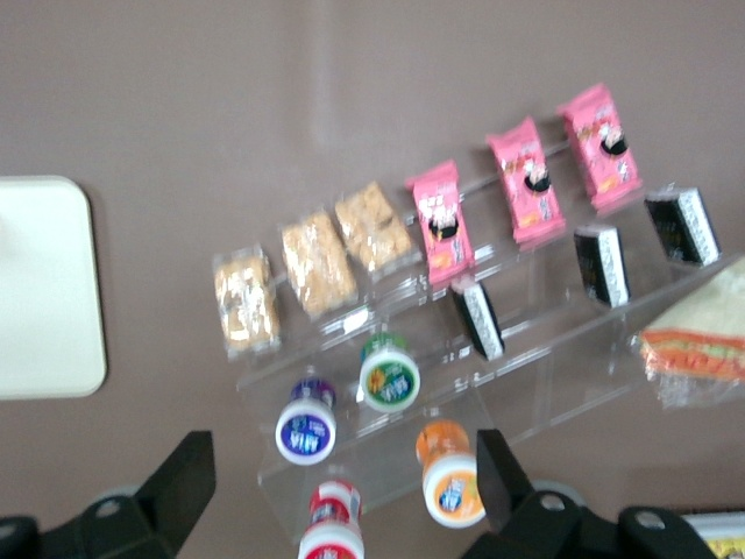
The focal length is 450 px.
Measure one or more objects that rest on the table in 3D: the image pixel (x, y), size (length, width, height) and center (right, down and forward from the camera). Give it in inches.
- white yellow package: [245, 290], [4.5, 2.6, 2.1], [-5.7, 0.9, 21.0] in
- white yellow package: [374, 234], [3.8, 2.7, 2.3], [0.0, -2.2, 20.7] in
- white yellow package: [320, 276], [4.2, 2.8, 2.2], [-2.6, -0.7, 20.9] in

